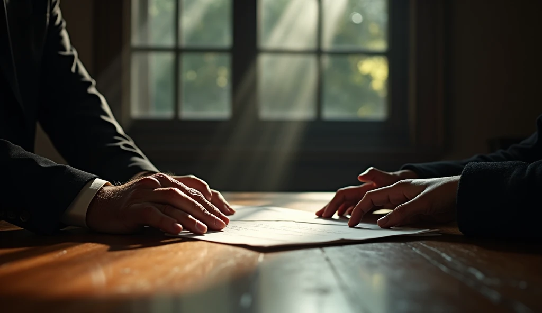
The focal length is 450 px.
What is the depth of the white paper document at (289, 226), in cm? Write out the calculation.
Edge pixels: (181, 231), (432, 231)
Physical span ~ 37.0 cm
Apparent span = 432 - 181 = 251 px
Distance from the camera = focal length * physical span / apparent span = 450 * 37.0 / 251 = 66.3 cm
